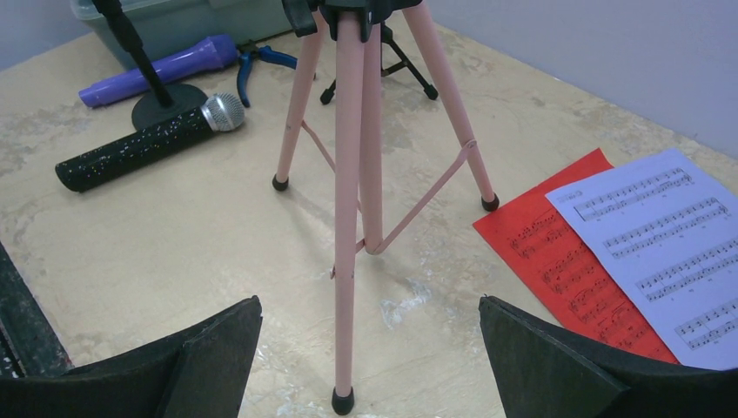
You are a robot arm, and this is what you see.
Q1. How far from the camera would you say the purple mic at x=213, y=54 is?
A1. 57.5 cm

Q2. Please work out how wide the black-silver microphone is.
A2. 4.1 cm

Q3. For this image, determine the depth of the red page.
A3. 43.1 cm

